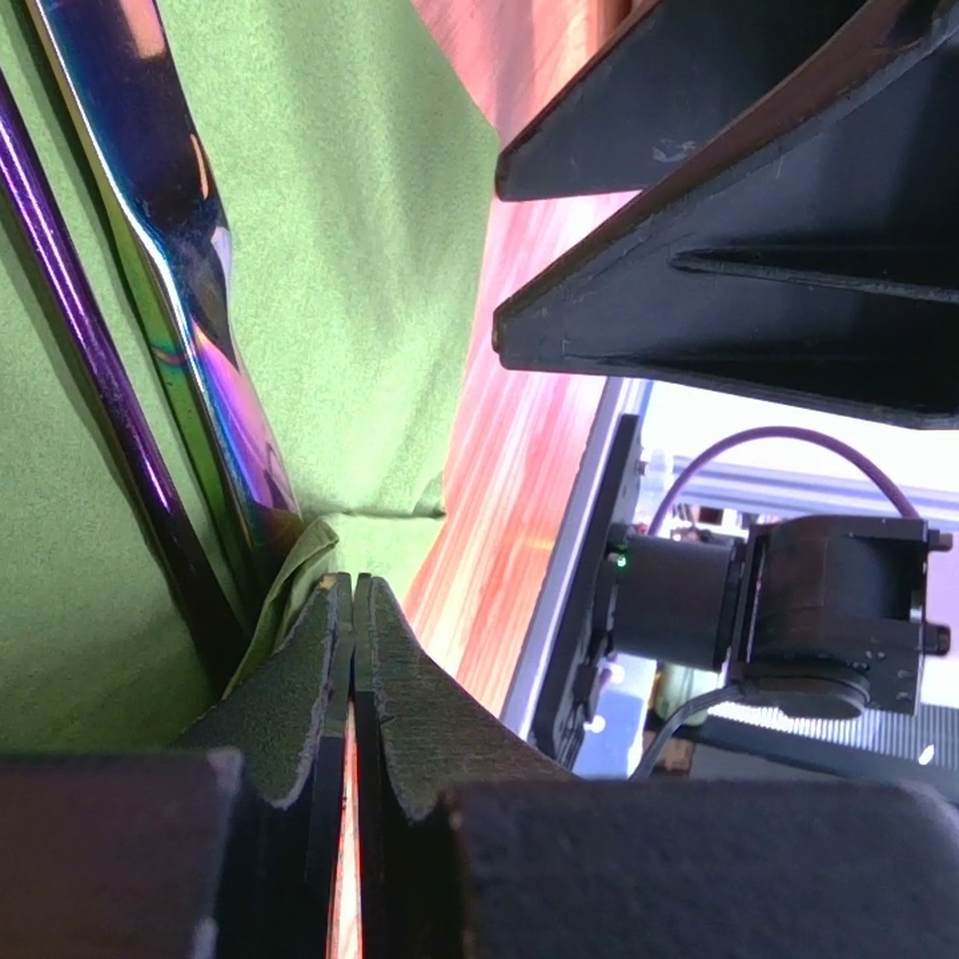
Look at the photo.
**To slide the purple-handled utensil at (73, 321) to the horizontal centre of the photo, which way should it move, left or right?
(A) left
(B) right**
B

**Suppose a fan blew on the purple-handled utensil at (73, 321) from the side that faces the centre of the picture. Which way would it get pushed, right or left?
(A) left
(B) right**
A

